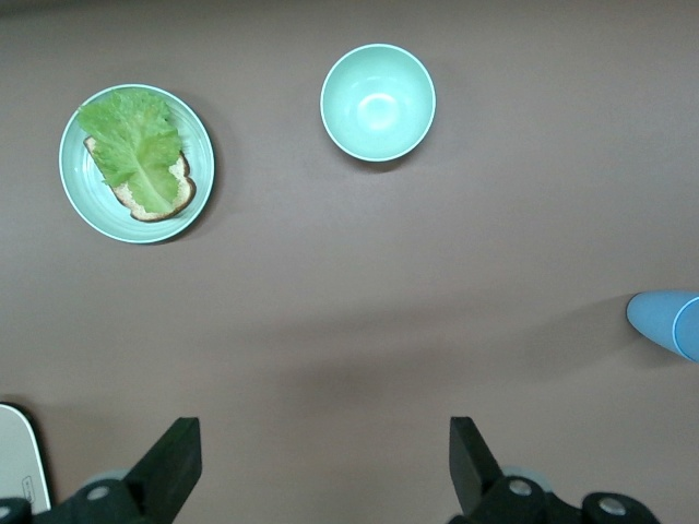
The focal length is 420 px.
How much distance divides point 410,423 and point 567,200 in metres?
0.364

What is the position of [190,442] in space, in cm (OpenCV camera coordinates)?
(-5.5, 6.0, 14.3)

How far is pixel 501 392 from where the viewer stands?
574 millimetres

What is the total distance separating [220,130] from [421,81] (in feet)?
0.859

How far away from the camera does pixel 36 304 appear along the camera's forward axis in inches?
22.70

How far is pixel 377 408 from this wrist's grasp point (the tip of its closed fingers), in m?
0.439

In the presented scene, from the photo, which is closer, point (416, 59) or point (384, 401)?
point (416, 59)

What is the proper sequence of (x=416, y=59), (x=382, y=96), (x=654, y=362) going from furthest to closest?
(x=654, y=362)
(x=382, y=96)
(x=416, y=59)

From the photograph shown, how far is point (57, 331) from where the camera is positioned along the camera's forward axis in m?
0.580

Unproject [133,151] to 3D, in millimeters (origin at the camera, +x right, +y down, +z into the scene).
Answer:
(-270, -142, 517)

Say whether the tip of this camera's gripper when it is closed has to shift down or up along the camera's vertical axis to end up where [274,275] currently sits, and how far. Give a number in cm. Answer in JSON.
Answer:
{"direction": "up", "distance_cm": 5.0}

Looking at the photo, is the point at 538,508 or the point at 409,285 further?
the point at 409,285

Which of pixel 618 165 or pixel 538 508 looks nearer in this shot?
pixel 538 508

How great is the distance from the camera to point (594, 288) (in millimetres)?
558

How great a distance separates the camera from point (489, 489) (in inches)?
4.27

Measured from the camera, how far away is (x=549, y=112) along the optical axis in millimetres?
538

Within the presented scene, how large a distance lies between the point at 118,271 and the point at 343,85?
0.385 metres

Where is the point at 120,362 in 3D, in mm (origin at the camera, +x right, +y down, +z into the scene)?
(-322, 133, 582)

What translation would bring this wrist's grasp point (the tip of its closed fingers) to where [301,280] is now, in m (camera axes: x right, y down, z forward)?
(-0.058, -0.045, 0.401)

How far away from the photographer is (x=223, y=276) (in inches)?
22.33

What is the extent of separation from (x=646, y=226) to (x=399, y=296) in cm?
33.5

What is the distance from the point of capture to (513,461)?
58.3cm

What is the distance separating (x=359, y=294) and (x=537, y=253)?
240 millimetres

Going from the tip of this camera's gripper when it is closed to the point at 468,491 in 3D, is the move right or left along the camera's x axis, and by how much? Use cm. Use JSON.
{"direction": "right", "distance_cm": 4.4}

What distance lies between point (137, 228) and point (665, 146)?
69.2cm

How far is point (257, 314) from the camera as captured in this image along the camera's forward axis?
0.571 m

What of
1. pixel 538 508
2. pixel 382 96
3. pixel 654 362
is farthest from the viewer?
pixel 654 362
